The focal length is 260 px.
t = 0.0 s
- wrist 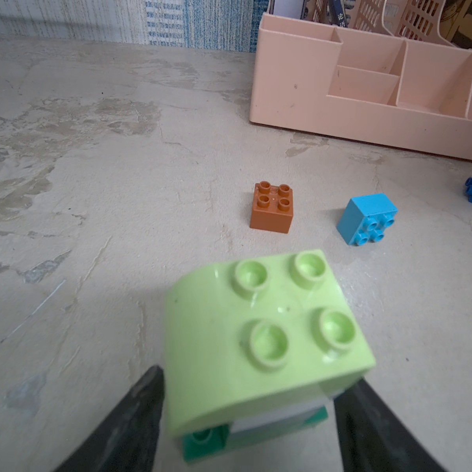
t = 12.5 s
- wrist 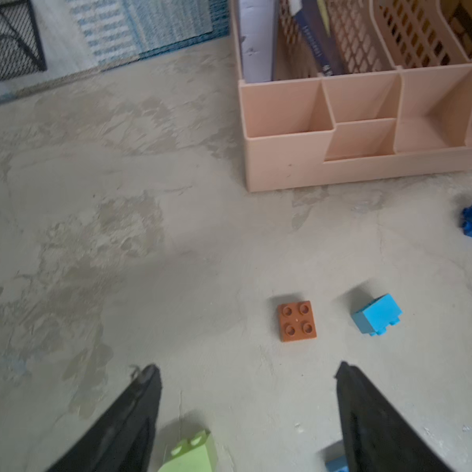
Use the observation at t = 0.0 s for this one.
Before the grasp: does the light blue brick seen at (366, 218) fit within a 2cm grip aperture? No.
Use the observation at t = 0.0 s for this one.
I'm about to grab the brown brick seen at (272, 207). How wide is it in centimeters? Approximately 3.0cm.
